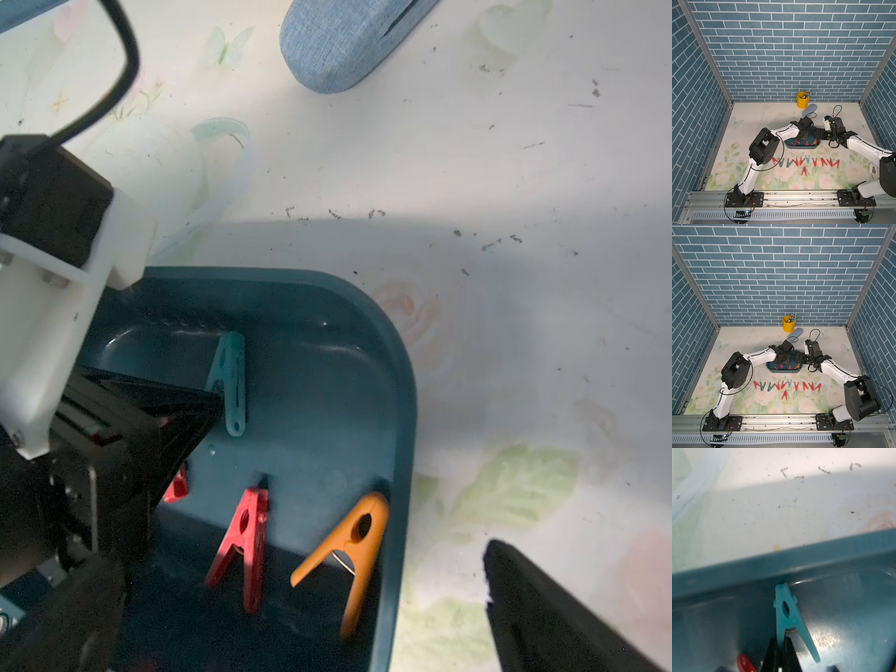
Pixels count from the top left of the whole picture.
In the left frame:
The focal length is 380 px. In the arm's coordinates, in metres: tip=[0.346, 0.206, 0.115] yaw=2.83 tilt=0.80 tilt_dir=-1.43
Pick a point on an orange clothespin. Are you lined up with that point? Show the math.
Orange clothespin: pixel (354, 534)
Going straight down, the gripper lands at: (374, 511)
Gap right in the picture ≈ -0.009 m
Gap up in the picture ≈ -0.010 m
Picture right, in the arm's axes = (cos(yaw), sin(yaw)) = (cos(2.83), sin(2.83)) = (-0.952, 0.307)
Picture up, in the arm's axes = (-sin(yaw), cos(yaw)) = (-0.307, -0.952)
Move = gap right × picture right + gap up × picture up = -0.009 × (-0.952, 0.307) + (-0.010) × (-0.307, -0.952) = (0.012, 0.007) m
New position = tip + move = (0.346, 0.206) + (0.012, 0.007) = (0.358, 0.213) m
Distance to move = √(0.012² + 0.007²) = 0.014 m
Lined up (within 0.02 m)? 0.014 < 0.02, so yes
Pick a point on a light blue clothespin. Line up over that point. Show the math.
Light blue clothespin: pixel (231, 384)
Going straight down, the gripper lands at: (374, 511)
Gap right in the picture ≈ -0.081 m
Gap up in the picture ≈ 0.059 m
Picture right, in the arm's axes = (cos(yaw), sin(yaw)) = (cos(2.83), sin(2.83)) = (-0.952, 0.307)
Picture up, in the arm's axes = (-sin(yaw), cos(yaw)) = (-0.307, -0.952)
Move = gap right × picture right + gap up × picture up = -0.081 × (-0.952, 0.307) + 0.059 × (-0.307, -0.952) = (0.059, -0.081) m
New position = tip + move = (0.346, 0.206) + (0.059, -0.081) = (0.405, 0.125) m
Distance to move = √(0.059² + (-0.081)²) = 0.100 m
Lined up before moving (within 0.02 m)? 0.100 ≥ 0.02, so no
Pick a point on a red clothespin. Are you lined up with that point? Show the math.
Red clothespin: pixel (245, 542)
Going straight down, the gripper lands at: (374, 511)
Gap right in the picture ≈ -0.068 m
Gap up in the picture ≈ -0.018 m
Picture right, in the arm's axes = (cos(yaw), sin(yaw)) = (cos(2.83), sin(2.83)) = (-0.952, 0.307)
Picture up, in the arm's axes = (-sin(yaw), cos(yaw)) = (-0.307, -0.952)
Move = gap right × picture right + gap up × picture up = -0.068 × (-0.952, 0.307) + (-0.018) × (-0.307, -0.952) = (0.070, -0.004) m
New position = tip + move = (0.346, 0.206) + (0.070, -0.004) = (0.416, 0.202) m
Distance to move = √(0.070² + (-0.004)²) = 0.070 m
Lined up (within 0.02 m)? 0.070 ≥ 0.02, so no
